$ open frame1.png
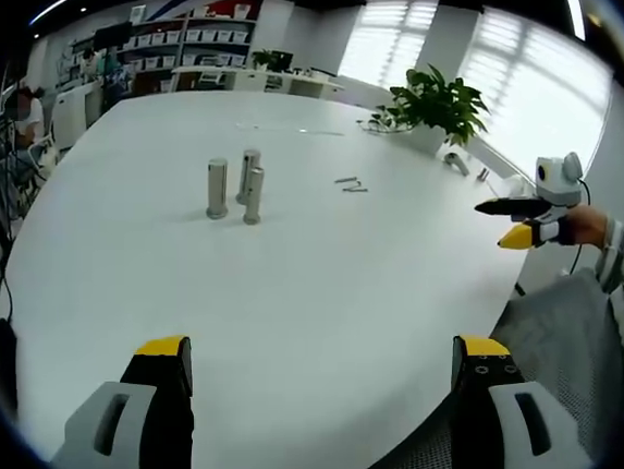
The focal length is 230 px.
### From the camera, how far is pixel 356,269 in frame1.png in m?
0.237 m

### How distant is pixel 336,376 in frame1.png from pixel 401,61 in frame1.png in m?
3.671 m

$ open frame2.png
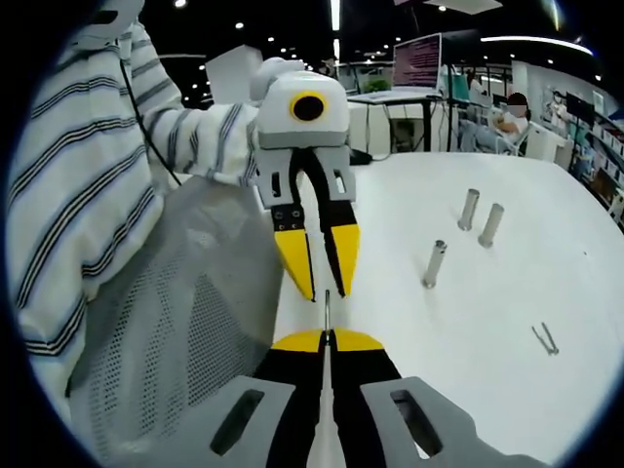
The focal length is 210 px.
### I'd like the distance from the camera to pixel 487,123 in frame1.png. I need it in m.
1.694 m

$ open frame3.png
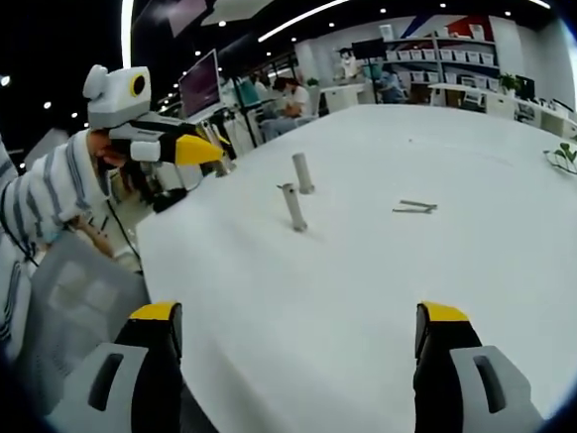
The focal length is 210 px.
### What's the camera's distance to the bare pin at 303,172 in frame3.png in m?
0.323 m

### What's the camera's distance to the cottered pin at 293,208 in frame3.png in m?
0.249 m

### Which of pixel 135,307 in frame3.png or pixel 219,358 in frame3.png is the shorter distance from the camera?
pixel 219,358 in frame3.png

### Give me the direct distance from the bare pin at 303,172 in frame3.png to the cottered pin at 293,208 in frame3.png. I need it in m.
0.096 m

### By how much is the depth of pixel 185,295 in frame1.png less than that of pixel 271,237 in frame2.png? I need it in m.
0.140 m

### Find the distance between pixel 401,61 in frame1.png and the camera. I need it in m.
2.435 m

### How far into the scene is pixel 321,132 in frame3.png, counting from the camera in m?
0.654 m

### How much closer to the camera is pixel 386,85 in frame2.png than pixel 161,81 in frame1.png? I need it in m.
0.880 m

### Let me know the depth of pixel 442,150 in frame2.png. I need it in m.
1.664 m

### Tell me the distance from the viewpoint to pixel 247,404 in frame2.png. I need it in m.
0.046 m

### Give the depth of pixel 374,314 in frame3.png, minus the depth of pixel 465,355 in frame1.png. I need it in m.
0.073 m

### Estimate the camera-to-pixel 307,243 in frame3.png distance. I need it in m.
0.245 m

